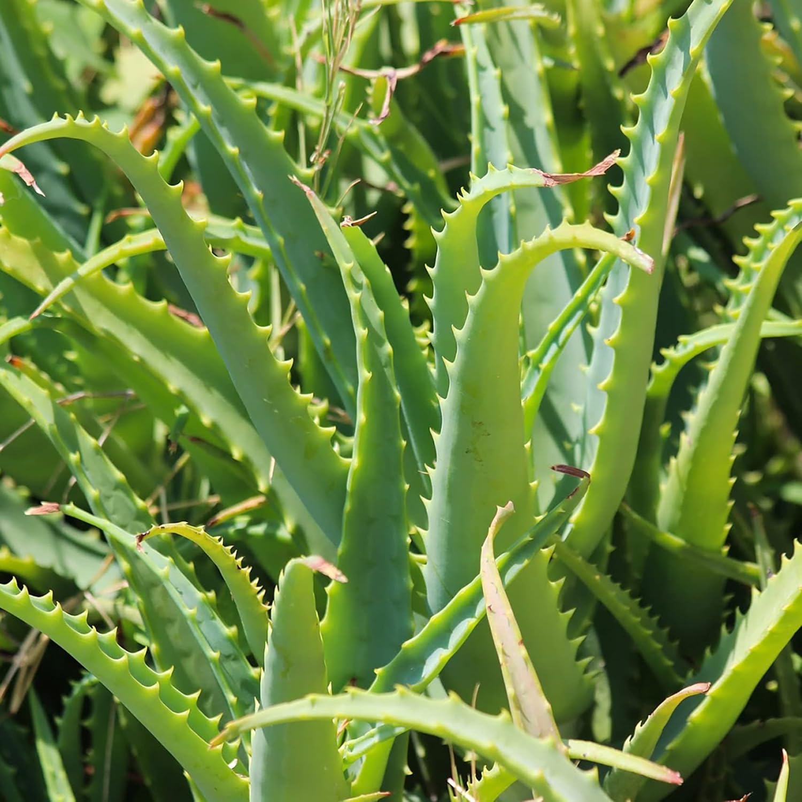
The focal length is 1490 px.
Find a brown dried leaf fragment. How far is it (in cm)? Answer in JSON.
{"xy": [577, 176], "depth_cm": 78.1}
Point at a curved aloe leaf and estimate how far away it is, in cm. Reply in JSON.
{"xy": [367, 500], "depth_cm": 90.4}
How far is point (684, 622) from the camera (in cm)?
102.3
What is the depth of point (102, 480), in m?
0.98
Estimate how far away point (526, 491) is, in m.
0.86
